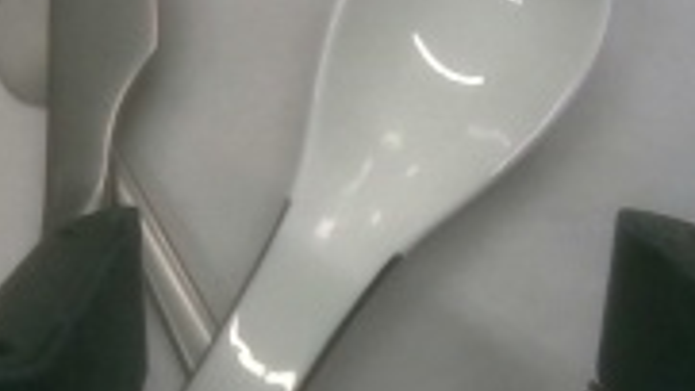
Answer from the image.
does the spot at (401, 377) sit closer to the lens than the spot at (662, 304) does
Format: JSON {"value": false}
How far does the camera sit from the spot at (512, 32) (centimetres)? Format: JSON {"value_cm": 14.0}
Between the spot at (90, 373) and the spot at (28, 40), which is nearer the lens? Format: JSON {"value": "spot at (90, 373)"}
Work out how far the spot at (266, 151) is from the camera's viewpoint. In centimetres, please. Format: JSON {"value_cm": 14.4}
the depth at the spot at (485, 44) (centimetres)? Format: JSON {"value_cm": 14.0}
Please estimate how far the spot at (266, 151) lies from the spot at (90, 373). In centimetres, please. Format: JSON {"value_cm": 7.2}
How far is it from the spot at (662, 304) over to the spot at (485, 44) (centimetres)? Format: JSON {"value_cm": 6.6}
